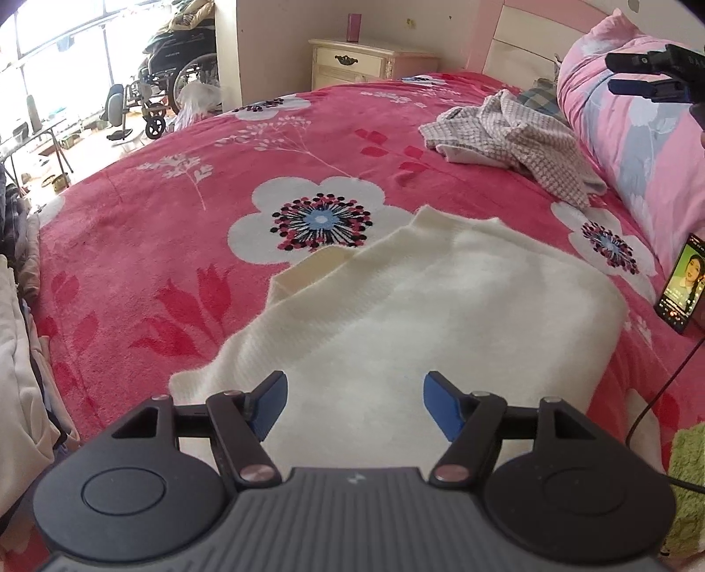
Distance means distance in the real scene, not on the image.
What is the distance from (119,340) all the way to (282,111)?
24.30 inches

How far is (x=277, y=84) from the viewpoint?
4.777 ft

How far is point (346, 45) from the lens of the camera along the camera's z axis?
1.183m

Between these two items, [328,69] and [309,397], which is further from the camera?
[328,69]

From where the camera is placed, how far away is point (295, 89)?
60.11 inches

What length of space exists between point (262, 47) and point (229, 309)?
1.638m

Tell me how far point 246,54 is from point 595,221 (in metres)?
1.670

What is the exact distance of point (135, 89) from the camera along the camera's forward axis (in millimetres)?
1401

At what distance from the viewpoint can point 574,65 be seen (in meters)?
0.635

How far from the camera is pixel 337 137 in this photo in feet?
1.922

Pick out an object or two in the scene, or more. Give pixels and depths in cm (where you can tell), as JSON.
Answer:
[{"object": "phone", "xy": [681, 286]}, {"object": "pillow", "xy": [635, 132]}, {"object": "bed", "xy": [146, 247], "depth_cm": 36.9}, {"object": "sweater", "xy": [423, 317], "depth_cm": 28.0}, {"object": "checked cloth", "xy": [516, 141], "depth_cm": 52.5}]

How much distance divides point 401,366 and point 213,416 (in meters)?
0.183

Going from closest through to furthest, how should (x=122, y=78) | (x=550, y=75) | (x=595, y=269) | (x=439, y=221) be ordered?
1. (x=595, y=269)
2. (x=439, y=221)
3. (x=550, y=75)
4. (x=122, y=78)

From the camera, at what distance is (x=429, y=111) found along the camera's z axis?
2.431 ft

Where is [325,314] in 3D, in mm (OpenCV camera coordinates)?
(-26, 12, 290)

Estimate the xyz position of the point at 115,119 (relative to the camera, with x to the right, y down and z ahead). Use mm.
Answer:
(-1510, -1148, 1416)

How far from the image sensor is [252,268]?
354mm

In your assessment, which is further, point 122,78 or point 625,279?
point 122,78
